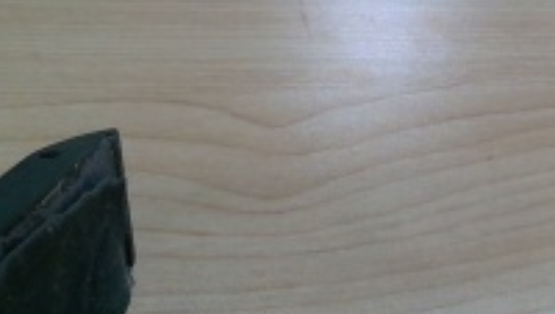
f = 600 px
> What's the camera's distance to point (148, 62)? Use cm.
17.6 cm.
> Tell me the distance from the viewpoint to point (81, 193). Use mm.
79 mm.
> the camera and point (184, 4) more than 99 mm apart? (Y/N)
Y.
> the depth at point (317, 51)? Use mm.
184 mm.
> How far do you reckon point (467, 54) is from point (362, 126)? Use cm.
5.1 cm.
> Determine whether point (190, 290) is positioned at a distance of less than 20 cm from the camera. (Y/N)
Y.
